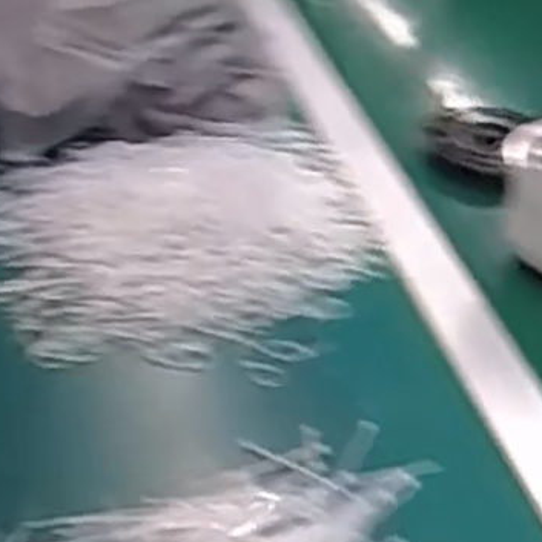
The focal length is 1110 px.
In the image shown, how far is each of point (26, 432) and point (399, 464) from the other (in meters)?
0.21

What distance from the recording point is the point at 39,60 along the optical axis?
0.83 m

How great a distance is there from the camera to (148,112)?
856 mm

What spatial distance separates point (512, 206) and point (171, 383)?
28.4 cm

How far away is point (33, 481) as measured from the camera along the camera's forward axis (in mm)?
585

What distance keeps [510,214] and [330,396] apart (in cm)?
22.8

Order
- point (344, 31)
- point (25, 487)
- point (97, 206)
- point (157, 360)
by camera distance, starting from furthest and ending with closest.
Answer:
point (344, 31) > point (97, 206) > point (157, 360) > point (25, 487)

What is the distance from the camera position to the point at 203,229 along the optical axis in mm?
755

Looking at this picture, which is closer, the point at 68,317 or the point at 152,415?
the point at 152,415

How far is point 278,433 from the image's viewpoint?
2.038 ft

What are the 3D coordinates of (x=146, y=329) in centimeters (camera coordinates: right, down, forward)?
(-7.8, 3.7, 69.3)

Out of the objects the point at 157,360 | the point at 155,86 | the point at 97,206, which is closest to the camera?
the point at 157,360

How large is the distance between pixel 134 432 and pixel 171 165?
0.847ft

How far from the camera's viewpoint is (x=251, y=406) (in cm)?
64.0

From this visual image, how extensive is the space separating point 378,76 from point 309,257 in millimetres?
649

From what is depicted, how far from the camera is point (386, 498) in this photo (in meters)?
0.59

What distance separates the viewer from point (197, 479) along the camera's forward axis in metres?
0.59

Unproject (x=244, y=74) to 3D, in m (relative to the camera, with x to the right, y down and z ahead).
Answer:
(-0.021, -0.159, 0.893)

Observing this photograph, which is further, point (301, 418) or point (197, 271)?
point (197, 271)

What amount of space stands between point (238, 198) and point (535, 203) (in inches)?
8.05

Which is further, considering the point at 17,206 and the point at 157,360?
the point at 17,206

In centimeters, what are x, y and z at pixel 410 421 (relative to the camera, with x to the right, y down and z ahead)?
(7.8, 8.4, 62.1)

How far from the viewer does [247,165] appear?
83.4 cm
